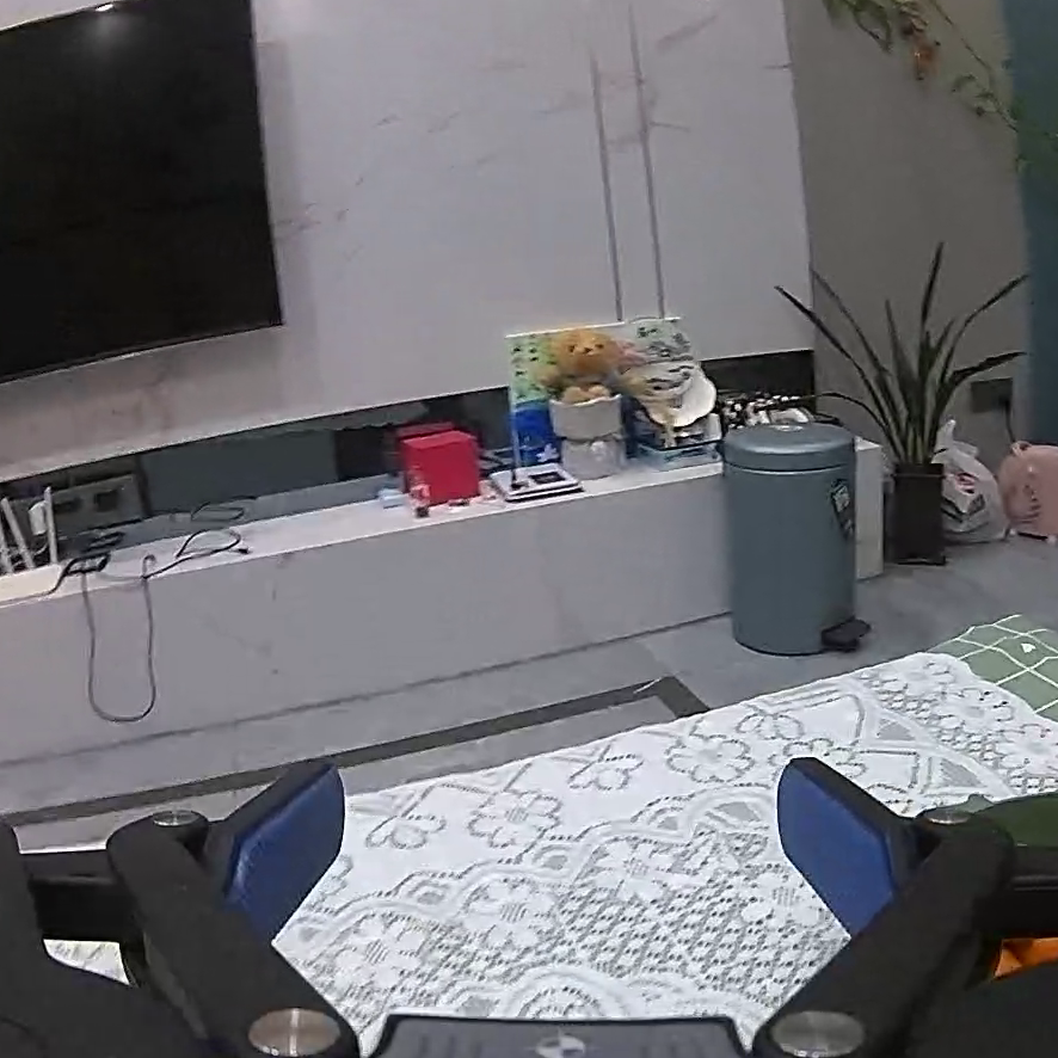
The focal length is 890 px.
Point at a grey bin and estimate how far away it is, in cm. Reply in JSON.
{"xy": [789, 479], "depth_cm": 153.8}
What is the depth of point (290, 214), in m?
1.600
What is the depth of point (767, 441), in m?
1.598
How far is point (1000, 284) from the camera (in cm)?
212.7
